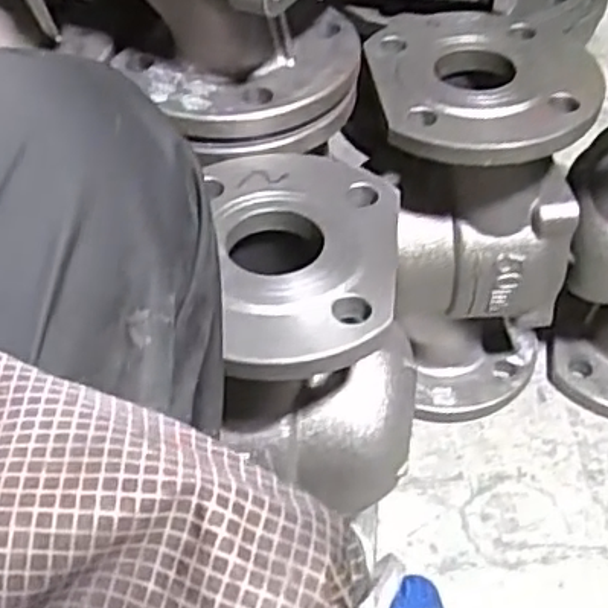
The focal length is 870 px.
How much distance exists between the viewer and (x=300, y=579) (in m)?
0.165

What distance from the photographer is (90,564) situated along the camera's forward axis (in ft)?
0.523

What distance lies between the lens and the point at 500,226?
0.588 m

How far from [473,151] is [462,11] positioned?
0.459ft

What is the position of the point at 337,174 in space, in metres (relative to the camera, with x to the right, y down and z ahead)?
(0.018, -0.072, 0.485)

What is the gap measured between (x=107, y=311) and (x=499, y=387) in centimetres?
50.9

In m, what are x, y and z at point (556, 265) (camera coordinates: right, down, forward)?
(0.171, -0.026, 0.601)

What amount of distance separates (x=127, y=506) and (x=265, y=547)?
2.7 cm

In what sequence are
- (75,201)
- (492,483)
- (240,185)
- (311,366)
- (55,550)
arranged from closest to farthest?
1. (55,550)
2. (75,201)
3. (311,366)
4. (240,185)
5. (492,483)

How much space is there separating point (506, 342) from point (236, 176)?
320 millimetres

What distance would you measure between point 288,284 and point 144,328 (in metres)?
0.194

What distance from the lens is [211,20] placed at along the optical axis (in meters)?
0.491

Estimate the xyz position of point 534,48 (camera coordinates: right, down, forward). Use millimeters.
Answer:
(150, -167, 578)

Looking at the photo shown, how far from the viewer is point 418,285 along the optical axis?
62.2cm

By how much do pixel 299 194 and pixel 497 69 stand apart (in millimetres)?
181

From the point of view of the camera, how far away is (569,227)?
0.589 m

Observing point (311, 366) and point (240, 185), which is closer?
point (311, 366)

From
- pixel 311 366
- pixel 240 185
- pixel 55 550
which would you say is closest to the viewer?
pixel 55 550

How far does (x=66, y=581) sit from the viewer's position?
0.523 ft

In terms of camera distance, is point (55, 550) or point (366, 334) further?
point (366, 334)

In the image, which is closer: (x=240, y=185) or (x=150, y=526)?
(x=150, y=526)

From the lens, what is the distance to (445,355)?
0.710 metres

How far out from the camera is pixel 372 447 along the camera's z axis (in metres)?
0.490
